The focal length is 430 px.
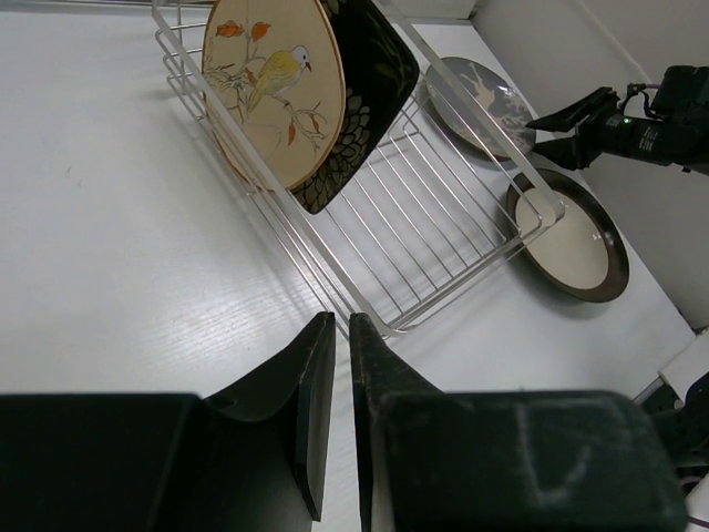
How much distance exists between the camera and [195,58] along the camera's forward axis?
536 millimetres

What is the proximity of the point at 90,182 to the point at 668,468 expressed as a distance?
18.97 inches

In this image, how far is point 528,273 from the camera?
1.966 feet

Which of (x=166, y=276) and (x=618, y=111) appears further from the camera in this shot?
(x=618, y=111)

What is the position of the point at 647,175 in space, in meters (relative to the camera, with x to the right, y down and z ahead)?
(0.486, -0.162, 0.719)

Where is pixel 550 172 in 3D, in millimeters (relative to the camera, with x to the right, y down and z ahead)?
(298, -155, 669)

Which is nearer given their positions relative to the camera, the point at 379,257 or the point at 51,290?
the point at 51,290

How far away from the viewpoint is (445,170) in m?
0.62

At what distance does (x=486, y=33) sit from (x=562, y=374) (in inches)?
27.81

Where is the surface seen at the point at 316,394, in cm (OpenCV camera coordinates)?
(-1.0, 2.8, 10.1)

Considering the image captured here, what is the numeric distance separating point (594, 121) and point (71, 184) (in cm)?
66.7

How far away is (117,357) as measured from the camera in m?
0.35

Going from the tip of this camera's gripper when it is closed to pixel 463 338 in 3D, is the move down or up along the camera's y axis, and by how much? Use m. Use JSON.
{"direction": "down", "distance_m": 0.061}

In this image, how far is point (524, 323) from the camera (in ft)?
1.82

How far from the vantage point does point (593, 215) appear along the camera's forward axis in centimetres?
68.3

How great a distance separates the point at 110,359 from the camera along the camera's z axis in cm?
35.2

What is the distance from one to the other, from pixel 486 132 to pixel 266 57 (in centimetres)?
40.8

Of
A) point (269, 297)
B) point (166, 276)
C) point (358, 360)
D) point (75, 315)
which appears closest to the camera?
point (358, 360)

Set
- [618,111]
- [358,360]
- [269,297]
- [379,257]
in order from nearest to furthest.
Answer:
[358,360] → [269,297] → [379,257] → [618,111]

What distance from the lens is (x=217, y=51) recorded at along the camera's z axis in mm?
439

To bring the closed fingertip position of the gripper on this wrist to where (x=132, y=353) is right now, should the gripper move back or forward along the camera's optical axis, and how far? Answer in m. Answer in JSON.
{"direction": "forward", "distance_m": 0.212}

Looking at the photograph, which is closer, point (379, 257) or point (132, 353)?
point (132, 353)

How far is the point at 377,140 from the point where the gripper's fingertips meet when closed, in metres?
0.27

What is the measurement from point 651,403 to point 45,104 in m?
0.80

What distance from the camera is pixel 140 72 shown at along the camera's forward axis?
491mm

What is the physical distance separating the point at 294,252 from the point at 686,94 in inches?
20.81

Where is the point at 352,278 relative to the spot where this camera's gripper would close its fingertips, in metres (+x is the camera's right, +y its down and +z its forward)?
(0.000, -0.009, 0.332)
